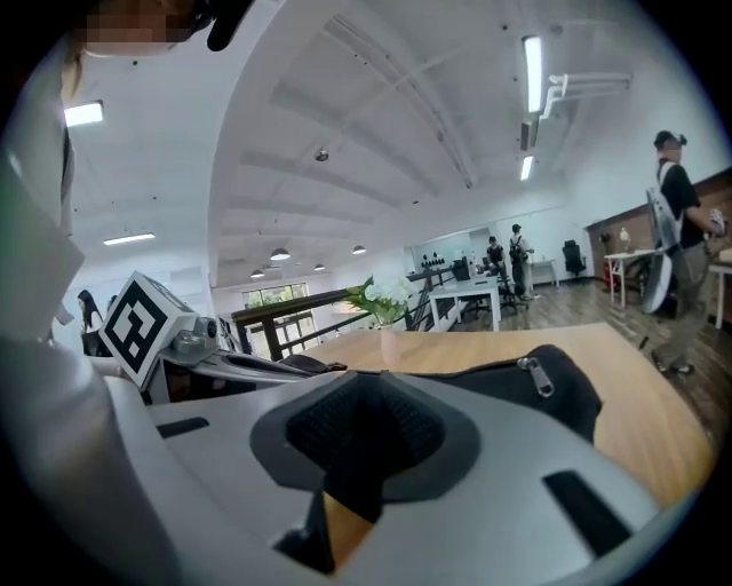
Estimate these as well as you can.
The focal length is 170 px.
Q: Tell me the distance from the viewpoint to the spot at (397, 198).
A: 5.21 m
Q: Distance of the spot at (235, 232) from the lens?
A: 4.19 m
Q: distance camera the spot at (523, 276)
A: 2.50 m
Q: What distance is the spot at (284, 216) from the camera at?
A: 4.56 m
